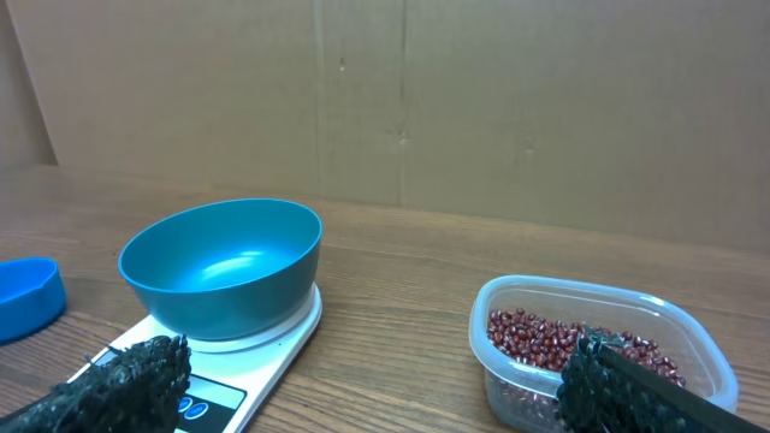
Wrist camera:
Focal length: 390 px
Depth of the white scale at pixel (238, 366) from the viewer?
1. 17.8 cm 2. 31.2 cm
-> 2
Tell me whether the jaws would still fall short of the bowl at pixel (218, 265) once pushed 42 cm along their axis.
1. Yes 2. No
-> 2
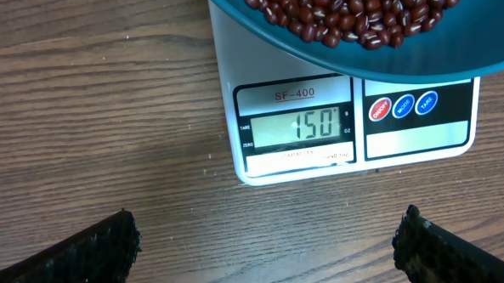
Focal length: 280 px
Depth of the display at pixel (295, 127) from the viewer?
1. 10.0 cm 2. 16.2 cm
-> 2
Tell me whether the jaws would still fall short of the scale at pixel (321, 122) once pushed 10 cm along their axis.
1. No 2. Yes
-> 1
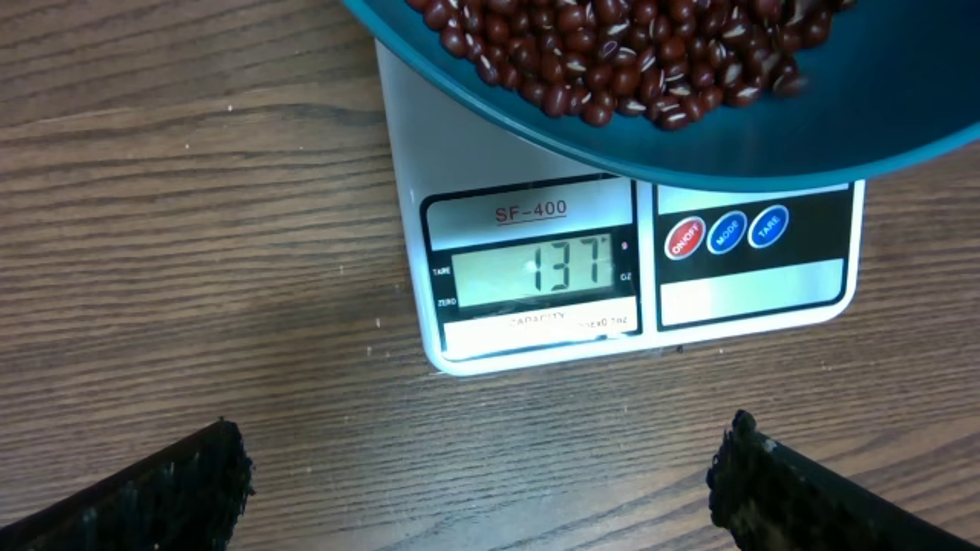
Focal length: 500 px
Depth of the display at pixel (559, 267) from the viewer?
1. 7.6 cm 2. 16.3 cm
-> 2
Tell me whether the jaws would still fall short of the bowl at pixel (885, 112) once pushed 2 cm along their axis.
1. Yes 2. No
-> 1
